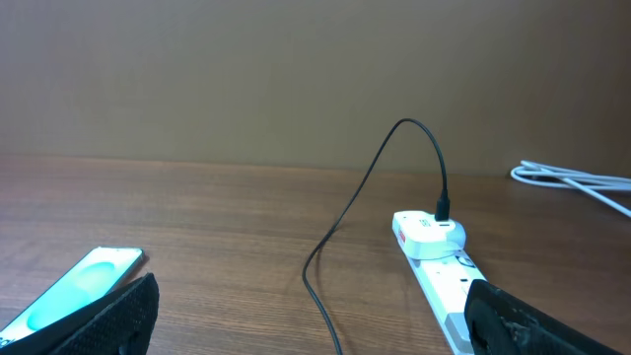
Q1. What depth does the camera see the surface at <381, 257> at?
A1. About 40.1 centimeters.

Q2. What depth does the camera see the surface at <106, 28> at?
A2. About 58.3 centimeters.

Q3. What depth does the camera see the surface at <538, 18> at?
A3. About 50.8 centimeters.

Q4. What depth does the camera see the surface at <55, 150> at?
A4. About 71.0 centimeters.

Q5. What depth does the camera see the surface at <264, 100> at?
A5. About 61.3 centimeters.

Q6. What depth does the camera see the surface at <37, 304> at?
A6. About 31.8 centimeters.

